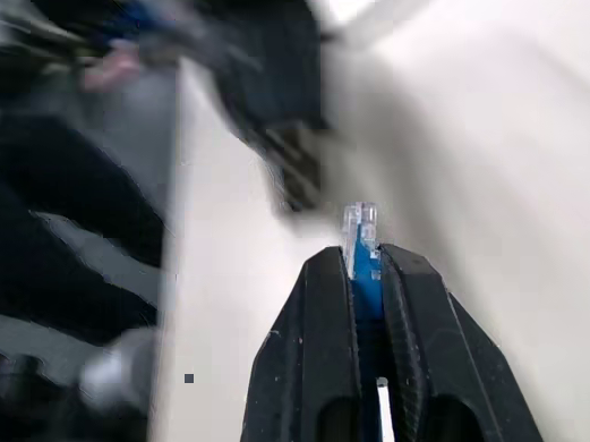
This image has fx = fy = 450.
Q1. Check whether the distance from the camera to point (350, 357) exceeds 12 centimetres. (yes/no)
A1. No

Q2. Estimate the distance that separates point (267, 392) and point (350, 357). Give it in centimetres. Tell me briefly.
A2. Around 1.2 centimetres.

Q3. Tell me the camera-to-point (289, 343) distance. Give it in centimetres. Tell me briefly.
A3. Around 6.6 centimetres.

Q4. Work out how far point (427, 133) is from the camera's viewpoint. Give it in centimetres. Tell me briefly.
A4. I'd say 25.9 centimetres.

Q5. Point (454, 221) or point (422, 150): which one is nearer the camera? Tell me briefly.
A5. Point (454, 221), it seems.

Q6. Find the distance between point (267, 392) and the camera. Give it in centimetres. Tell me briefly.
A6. Looks like 6.1 centimetres.

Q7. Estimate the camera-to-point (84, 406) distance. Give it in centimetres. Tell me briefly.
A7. About 42.5 centimetres.

